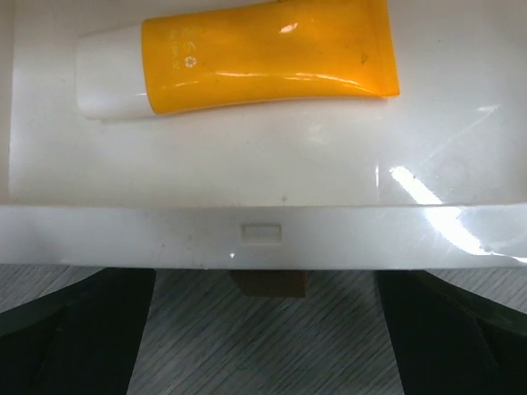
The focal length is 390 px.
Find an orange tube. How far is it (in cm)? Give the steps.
Pixel: (286, 49)
Edge pixels: (144, 62), (392, 44)
Apparent span = sqrt((392 - 144)^2 + (62 - 44)^2) = 249 px
Actual span: about 9.5 cm
Depth = focal length * actual span / apparent span = 390 * 9.5 / 249 = 14.9 cm
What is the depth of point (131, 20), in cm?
16.5
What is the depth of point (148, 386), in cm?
15.9
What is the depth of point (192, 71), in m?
0.15
